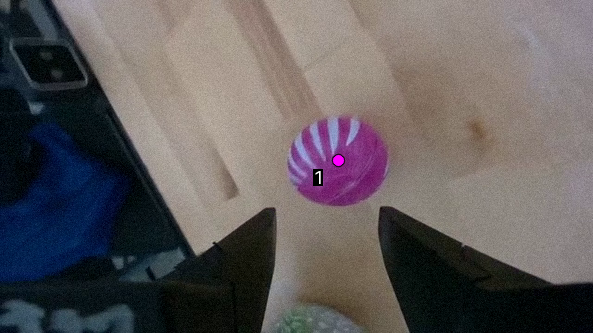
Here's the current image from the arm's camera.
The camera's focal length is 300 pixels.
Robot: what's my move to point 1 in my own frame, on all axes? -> 9 millimetres to the right, 9 millimetres up and 40 millimetres forward
